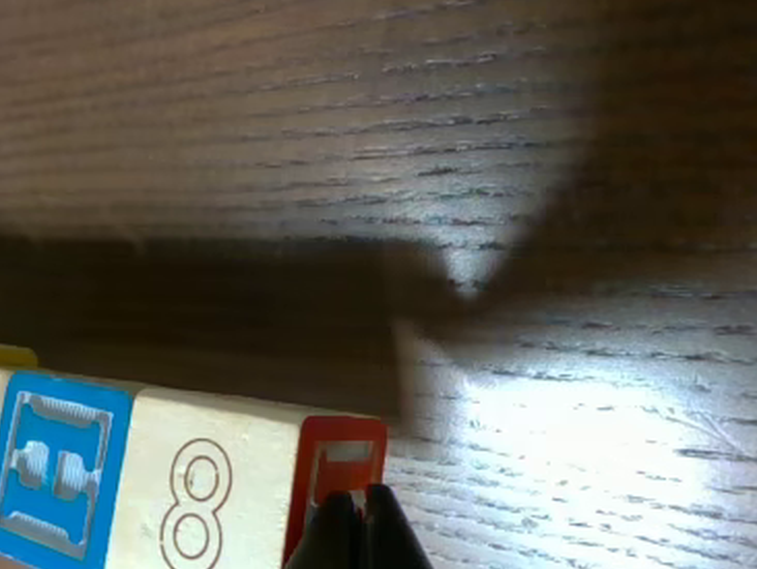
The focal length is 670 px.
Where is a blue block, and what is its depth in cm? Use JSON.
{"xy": [61, 447], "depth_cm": 11.0}
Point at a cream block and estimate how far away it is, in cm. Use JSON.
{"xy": [212, 443], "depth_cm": 9.6}
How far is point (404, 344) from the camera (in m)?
0.113
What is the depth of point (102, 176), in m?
0.127
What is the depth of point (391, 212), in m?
0.105
